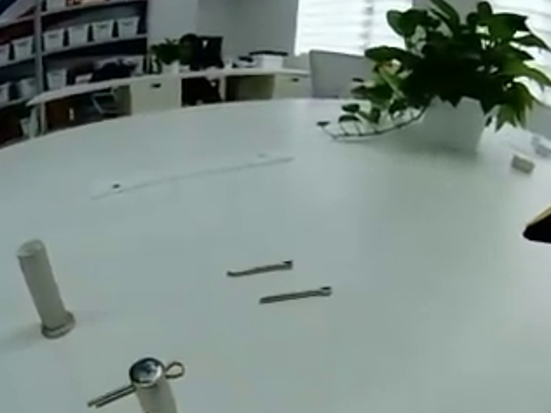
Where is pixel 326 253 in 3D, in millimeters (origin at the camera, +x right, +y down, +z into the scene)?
(44, 40, 313)

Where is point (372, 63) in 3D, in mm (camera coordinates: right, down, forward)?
(456, -725, 1692)

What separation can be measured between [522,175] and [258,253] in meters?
0.677

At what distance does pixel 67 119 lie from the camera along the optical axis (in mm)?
4425

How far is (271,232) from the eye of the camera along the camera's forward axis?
0.345 m

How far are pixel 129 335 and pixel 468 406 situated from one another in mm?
214

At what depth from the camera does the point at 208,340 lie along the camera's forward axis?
213mm

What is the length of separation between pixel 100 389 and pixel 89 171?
0.431 meters

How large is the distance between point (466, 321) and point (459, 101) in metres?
0.558

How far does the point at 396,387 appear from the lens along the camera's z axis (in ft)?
0.599

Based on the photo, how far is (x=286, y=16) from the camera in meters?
4.264

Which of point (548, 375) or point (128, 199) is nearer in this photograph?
point (548, 375)

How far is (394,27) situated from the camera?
2.507ft

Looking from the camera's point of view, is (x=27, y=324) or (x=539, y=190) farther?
(x=539, y=190)

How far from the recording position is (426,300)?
0.849 feet

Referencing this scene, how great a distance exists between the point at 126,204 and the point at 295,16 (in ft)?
14.424

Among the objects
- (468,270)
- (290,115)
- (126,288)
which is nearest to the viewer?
(126,288)

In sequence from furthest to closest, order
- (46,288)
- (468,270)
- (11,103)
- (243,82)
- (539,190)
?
(11,103)
(243,82)
(539,190)
(468,270)
(46,288)

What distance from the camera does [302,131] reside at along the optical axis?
76.5 centimetres

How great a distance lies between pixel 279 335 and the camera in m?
0.220

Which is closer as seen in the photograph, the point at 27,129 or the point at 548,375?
the point at 548,375

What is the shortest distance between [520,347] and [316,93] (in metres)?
1.548

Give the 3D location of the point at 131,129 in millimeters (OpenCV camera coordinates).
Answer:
(-324, -189, 795)
